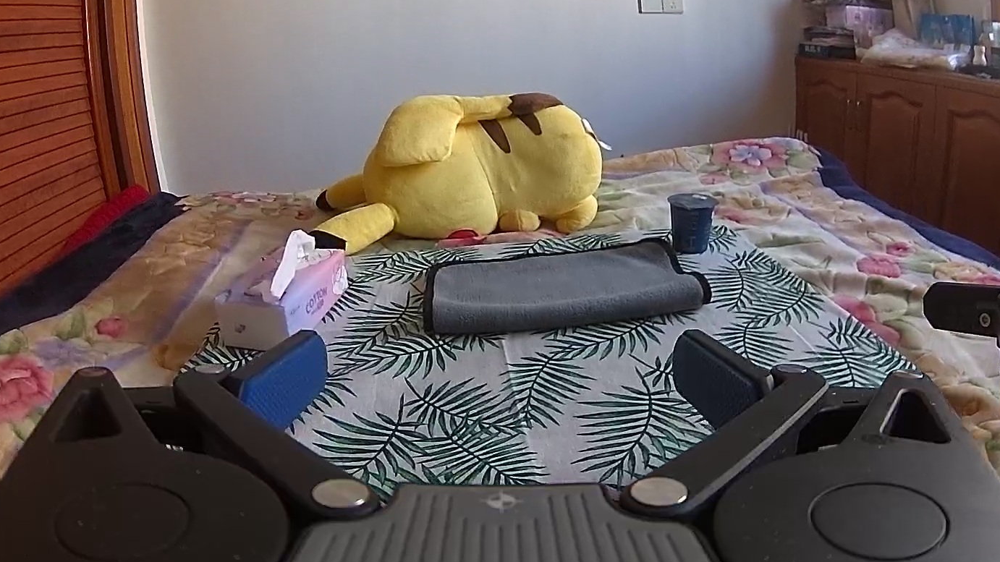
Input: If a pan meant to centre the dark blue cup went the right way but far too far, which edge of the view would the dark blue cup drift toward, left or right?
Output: Left
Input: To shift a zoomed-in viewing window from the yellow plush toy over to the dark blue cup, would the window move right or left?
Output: Right
